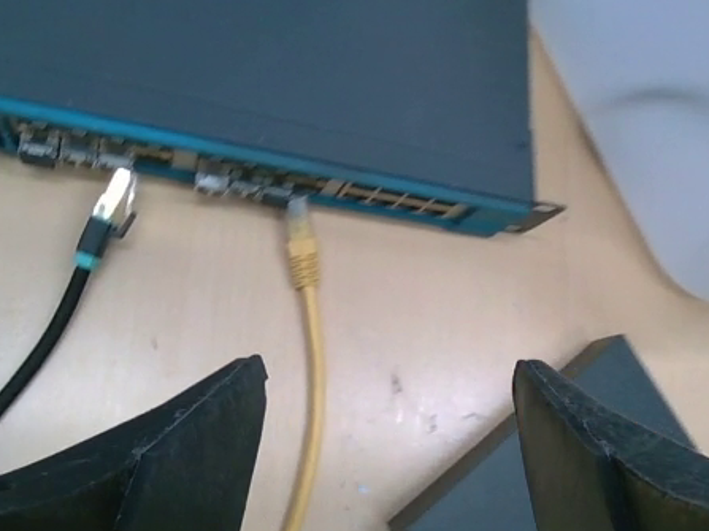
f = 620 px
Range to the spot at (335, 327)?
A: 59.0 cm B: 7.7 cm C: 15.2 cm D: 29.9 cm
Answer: D: 29.9 cm
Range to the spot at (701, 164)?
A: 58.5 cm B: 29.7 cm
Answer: B: 29.7 cm
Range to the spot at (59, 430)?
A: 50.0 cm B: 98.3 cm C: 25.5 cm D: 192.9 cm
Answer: C: 25.5 cm
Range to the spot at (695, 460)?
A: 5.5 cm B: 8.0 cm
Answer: B: 8.0 cm
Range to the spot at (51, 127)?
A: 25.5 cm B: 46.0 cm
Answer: A: 25.5 cm
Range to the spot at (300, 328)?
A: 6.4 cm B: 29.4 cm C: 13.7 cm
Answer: B: 29.4 cm
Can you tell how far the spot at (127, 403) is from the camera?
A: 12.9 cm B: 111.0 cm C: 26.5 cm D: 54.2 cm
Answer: C: 26.5 cm
